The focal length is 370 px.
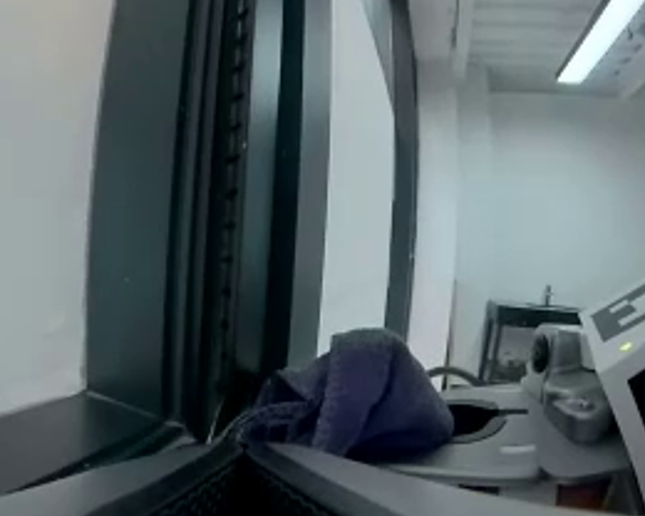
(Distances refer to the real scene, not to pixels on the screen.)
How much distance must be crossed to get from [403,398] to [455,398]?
65 mm

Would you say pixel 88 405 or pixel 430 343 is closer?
pixel 88 405

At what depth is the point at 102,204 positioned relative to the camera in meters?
0.165

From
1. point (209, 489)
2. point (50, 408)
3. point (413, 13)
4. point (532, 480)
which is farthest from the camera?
point (413, 13)

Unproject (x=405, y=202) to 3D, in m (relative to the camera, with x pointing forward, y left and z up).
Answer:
(2.062, -0.454, 0.301)

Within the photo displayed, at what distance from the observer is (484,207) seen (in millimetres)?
3027

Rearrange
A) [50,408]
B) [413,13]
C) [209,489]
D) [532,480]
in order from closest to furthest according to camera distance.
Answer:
[209,489] < [532,480] < [50,408] < [413,13]

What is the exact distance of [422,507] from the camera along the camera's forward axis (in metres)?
0.071

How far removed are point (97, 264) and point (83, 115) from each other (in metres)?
0.078

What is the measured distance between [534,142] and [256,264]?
143.09 inches

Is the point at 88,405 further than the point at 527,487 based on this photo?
Yes

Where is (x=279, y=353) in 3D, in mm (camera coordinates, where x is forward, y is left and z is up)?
(188, 21, -49)

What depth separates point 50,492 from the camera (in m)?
0.058

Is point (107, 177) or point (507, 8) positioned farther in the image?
point (507, 8)

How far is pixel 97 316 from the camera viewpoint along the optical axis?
0.164 m

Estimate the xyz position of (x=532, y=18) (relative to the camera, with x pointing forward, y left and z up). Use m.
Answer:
(2.366, -1.560, 1.676)

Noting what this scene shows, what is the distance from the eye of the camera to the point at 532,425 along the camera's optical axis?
13.6 centimetres

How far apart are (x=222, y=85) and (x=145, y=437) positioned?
163 millimetres

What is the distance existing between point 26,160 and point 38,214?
0.026 meters

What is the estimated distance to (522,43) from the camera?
2.689m

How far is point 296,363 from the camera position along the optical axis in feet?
0.662

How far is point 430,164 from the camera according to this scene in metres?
2.675

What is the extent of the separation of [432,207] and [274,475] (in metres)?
2.736
